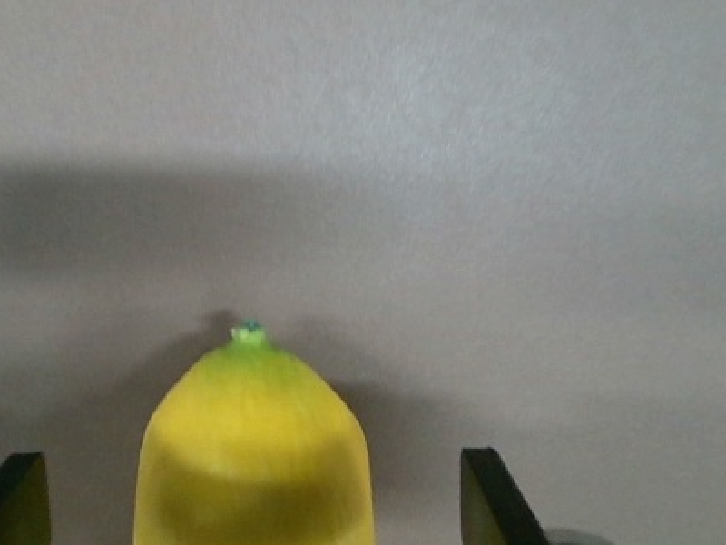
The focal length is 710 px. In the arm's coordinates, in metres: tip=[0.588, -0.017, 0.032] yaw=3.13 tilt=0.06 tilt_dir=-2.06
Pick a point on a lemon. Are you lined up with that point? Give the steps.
Lemon: at (255, 505)
Going straight down, the gripper lands at: (255, 460)
Gap right in the picture ~ 0.001 m
Gap up in the picture ~ -0.003 m
Picture right, in the arm's axes = (cos(yaw), sin(yaw)) = (cos(3.13), sin(3.13)) = (-1.000, 0.012)
Picture up, in the arm's axes = (-sin(yaw), cos(yaw)) = (-0.012, -1.000)
Move = gap right * picture right + gap up * picture up = 0.001 * (-1.000, 0.012) + (-0.003) * (-0.012, -1.000) = (-0.001, 0.003) m
New position = tip + move = (0.588, -0.017) + (-0.001, 0.003) = (0.587, -0.014) m
Distance to move = sqrt((-0.001)**2 + 0.003**2) = 0.003 m
Lined up (within 0.02 m)? 0.003 < 0.02, so yes
